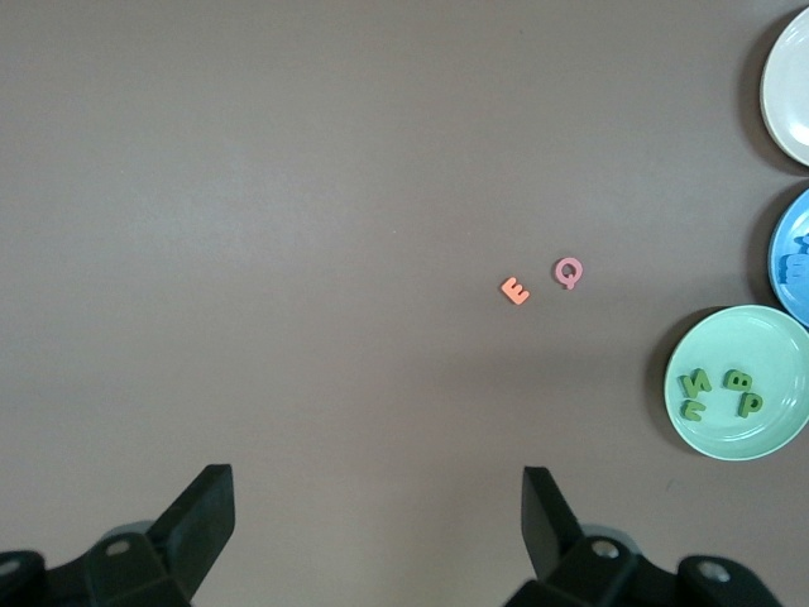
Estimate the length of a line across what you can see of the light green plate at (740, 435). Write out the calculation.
Actual size ~ 19.9 cm
Edges: (736, 306), (736, 460)
Apparent size = 460 - 306 = 154 px
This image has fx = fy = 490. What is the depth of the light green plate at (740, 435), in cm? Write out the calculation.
Depth = focal length * actual size / apparent size = 490 * 19.9 / 154 = 63.3 cm
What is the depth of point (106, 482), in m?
0.622
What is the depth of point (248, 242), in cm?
59.1
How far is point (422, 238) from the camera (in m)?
0.597
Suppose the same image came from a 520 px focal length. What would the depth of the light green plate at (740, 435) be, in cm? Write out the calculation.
Depth = focal length * actual size / apparent size = 520 * 19.9 / 154 = 67.2 cm
